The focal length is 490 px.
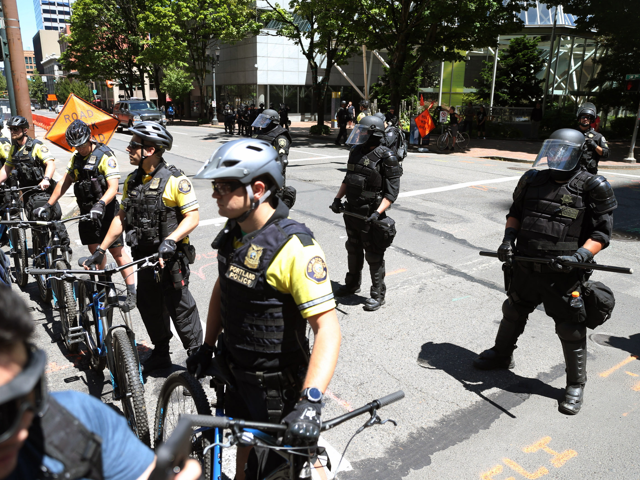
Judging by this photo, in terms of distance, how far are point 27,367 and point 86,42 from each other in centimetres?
4745

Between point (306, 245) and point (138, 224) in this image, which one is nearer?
point (306, 245)

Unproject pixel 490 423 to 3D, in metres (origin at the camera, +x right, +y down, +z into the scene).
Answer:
(1.32, 1.42, 3.86)

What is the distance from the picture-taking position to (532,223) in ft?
13.4

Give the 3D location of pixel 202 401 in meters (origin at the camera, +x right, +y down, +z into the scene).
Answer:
(-0.66, 0.91, 2.76)

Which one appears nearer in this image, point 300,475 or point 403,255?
point 300,475

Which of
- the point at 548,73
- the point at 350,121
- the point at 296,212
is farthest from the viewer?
the point at 350,121

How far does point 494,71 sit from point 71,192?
78.6ft

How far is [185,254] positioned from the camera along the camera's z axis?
4.18 metres

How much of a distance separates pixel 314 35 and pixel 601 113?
17.1m

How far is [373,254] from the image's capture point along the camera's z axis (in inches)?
229

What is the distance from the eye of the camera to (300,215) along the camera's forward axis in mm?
9922

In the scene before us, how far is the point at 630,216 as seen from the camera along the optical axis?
34.5ft

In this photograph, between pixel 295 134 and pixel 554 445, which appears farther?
pixel 295 134

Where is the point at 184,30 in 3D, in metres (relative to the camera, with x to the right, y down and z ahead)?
(-9.94, -15.29, 35.88)

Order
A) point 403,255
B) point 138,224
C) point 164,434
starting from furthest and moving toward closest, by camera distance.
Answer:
point 403,255 > point 138,224 > point 164,434

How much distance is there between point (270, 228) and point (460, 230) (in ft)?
23.9

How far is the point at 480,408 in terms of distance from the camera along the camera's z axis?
13.3 feet

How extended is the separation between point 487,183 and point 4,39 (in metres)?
11.7

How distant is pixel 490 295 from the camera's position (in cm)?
629

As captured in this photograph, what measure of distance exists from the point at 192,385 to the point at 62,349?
279cm

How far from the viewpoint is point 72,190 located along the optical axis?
1224 centimetres

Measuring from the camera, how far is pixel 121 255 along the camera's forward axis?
5.79 metres
